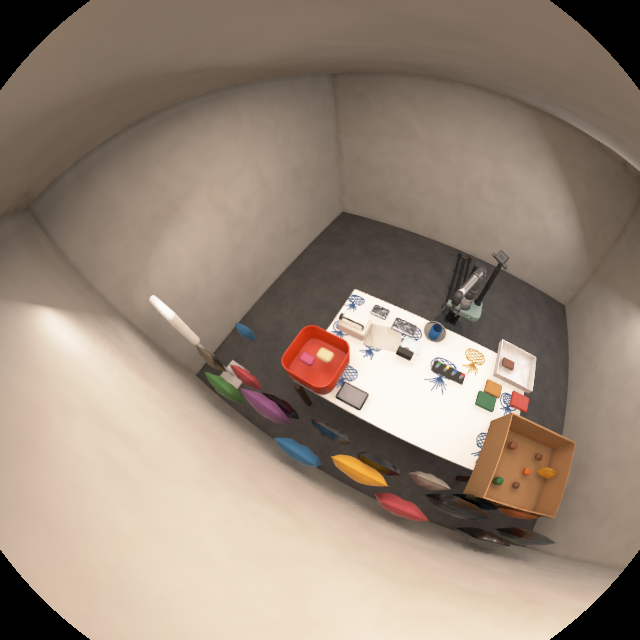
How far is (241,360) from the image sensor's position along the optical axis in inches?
114.82

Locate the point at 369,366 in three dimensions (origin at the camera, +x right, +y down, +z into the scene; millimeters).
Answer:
(413, 388, 1926)

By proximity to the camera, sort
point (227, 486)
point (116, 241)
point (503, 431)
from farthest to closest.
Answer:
point (116, 241) > point (503, 431) > point (227, 486)

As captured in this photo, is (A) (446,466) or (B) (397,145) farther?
(B) (397,145)

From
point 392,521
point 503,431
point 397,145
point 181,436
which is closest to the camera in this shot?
point 181,436

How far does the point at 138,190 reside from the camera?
1329 mm

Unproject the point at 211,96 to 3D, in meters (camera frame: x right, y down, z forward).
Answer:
(-1.001, -2.063, 1.326)

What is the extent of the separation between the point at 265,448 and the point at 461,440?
1506 millimetres

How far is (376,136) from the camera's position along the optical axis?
2.855 metres

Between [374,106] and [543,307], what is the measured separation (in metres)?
4.235

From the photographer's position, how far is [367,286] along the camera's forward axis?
11.012 ft

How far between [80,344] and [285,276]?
128.09 inches

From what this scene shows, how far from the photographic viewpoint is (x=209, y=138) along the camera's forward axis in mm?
1609

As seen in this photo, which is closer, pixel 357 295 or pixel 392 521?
pixel 392 521

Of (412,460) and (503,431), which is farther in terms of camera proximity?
(412,460)

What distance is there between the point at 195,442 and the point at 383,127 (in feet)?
13.541

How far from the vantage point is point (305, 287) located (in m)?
3.465

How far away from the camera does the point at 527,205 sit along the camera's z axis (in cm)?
222.7

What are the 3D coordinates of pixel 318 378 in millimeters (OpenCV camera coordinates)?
(-12, 480, 1908)

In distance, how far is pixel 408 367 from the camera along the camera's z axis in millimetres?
1877

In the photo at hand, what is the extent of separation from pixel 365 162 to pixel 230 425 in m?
4.127

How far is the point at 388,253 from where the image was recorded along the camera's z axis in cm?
369.8

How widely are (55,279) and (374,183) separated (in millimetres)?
4322
